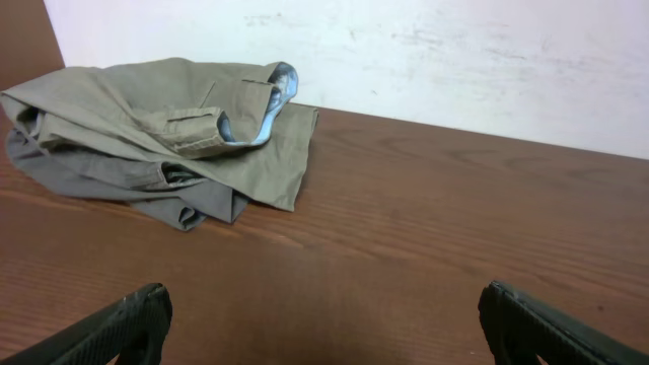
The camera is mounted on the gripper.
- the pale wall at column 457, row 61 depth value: 55.1 cm.
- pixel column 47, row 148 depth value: 31.6 cm.
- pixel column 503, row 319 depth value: 8.3 cm.
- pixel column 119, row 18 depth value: 55.7 cm.
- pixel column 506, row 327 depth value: 8.1 cm.
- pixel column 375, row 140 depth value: 53.6 cm.
